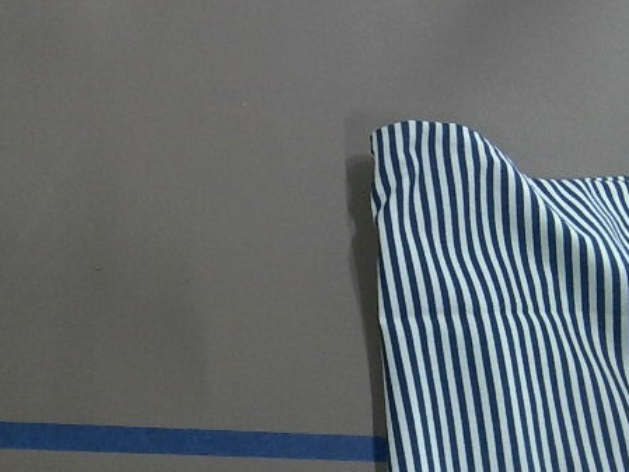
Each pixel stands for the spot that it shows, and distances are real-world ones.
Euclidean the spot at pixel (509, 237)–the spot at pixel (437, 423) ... 93mm.
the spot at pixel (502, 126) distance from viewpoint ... 340mm.
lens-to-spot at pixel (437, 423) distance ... 278mm.
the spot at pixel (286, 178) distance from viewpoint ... 304mm.
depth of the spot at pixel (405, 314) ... 291mm.
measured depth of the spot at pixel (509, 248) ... 310mm.
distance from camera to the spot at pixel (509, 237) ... 311mm.
